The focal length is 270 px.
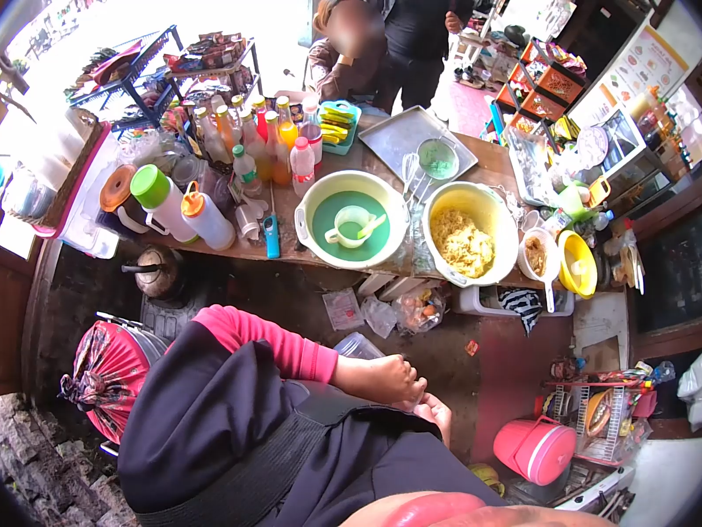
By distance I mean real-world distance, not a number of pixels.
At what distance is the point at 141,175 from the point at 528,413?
2.153 metres

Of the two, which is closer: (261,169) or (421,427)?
(421,427)

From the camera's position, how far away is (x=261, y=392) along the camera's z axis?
0.201m

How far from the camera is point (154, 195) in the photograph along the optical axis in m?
0.482

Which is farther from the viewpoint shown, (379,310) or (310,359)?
(379,310)

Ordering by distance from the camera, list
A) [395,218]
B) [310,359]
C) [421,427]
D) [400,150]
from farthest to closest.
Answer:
[400,150] → [395,218] → [310,359] → [421,427]

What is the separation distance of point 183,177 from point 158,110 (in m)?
0.238

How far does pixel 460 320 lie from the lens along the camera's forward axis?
1.418 meters

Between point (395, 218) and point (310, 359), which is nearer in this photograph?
point (310, 359)

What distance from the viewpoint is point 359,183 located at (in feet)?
2.329

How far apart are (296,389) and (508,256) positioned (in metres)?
0.678

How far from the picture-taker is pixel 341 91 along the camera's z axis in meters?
0.824

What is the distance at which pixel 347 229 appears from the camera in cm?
70.2

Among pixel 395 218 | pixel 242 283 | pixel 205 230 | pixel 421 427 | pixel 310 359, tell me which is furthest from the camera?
pixel 242 283

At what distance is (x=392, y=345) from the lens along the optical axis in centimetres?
139.1

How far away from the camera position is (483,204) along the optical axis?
76.2cm

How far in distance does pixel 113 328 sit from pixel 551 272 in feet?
4.395

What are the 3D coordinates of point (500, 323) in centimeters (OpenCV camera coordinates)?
(89.6, 36.6, 142.7)

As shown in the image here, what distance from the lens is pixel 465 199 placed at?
79.6cm

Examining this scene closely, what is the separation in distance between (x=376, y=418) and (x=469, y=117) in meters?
2.287

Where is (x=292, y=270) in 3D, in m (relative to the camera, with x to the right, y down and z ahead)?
(-0.298, 0.035, 1.374)

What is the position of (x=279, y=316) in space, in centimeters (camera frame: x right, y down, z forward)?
(-37.0, 27.8, 136.3)

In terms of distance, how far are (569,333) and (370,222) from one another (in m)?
1.949
